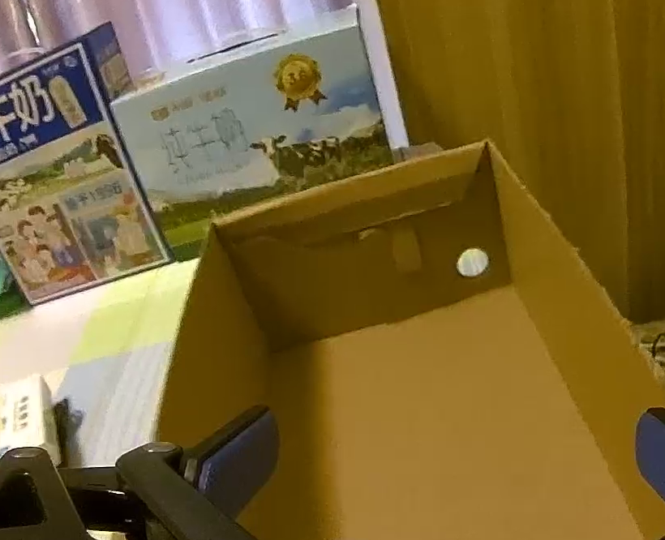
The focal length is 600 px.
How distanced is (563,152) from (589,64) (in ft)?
0.429

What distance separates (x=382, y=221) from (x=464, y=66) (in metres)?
0.374

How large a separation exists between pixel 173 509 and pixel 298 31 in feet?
1.964

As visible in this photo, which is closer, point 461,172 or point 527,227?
point 527,227

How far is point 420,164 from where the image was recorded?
0.421 m

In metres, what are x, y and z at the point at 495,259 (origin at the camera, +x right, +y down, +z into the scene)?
(0.128, -0.009, 0.465)

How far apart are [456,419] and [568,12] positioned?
1.838ft

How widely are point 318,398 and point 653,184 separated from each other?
2.142ft

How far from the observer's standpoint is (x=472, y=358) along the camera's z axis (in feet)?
1.400

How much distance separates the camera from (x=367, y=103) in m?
0.596

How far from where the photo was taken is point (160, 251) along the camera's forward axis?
690 millimetres

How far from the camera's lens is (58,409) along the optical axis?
1.743 ft

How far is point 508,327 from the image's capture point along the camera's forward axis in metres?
0.440

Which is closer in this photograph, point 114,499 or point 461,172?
point 114,499

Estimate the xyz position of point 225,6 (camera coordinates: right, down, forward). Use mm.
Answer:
(-292, -656, 1426)

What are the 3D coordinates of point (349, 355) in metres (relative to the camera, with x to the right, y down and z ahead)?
(0.012, 0.066, 0.472)

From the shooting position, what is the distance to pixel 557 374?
0.387 metres

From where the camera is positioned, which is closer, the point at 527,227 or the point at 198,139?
the point at 527,227

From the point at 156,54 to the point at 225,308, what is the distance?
1294mm

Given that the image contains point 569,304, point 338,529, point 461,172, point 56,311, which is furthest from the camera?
point 56,311

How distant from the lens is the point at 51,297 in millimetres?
719

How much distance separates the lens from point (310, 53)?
0.570 metres

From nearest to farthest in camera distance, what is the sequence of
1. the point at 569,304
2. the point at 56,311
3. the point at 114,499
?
the point at 114,499 < the point at 569,304 < the point at 56,311
